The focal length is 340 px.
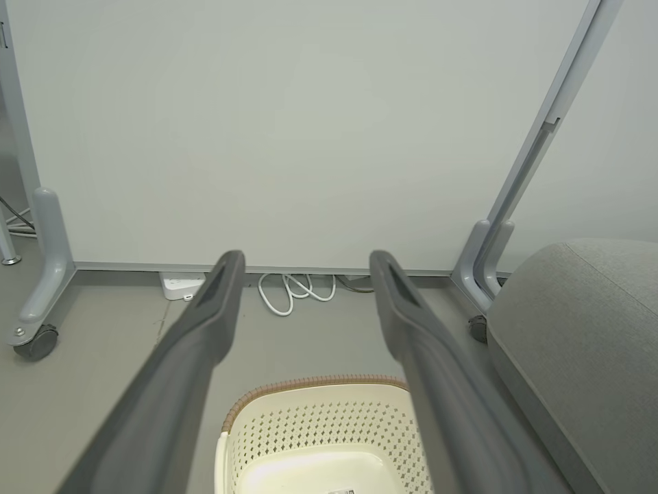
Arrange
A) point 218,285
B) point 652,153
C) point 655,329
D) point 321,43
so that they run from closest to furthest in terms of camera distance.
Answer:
point 218,285 < point 655,329 < point 321,43 < point 652,153

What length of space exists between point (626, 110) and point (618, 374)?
0.637 m

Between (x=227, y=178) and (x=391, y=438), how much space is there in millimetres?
533

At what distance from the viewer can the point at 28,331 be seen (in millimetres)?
531

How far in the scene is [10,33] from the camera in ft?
1.444

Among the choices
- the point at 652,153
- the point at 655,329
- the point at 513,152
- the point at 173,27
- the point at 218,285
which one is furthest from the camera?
the point at 652,153

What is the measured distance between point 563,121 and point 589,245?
321 millimetres

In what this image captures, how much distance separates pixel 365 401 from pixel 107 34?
672 mm

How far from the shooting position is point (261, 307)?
0.781 m

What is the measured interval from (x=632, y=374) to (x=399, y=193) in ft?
1.592

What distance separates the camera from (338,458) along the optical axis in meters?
0.524

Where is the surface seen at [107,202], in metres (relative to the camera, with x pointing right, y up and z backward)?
(-0.424, 0.084, -0.616)

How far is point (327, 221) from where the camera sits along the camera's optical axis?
748 mm

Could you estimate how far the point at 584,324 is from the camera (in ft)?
1.654

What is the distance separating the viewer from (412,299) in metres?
0.081

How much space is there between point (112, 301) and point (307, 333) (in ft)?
1.399

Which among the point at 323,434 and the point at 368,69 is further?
the point at 368,69

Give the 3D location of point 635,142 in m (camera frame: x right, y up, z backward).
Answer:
(0.748, 0.255, -0.803)

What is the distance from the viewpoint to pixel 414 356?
7.0 centimetres

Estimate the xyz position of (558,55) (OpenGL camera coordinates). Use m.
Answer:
(0.452, 0.378, -0.645)

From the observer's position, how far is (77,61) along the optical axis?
1.577ft

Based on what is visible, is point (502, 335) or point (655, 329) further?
point (502, 335)

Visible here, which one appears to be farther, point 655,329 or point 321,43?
point 321,43
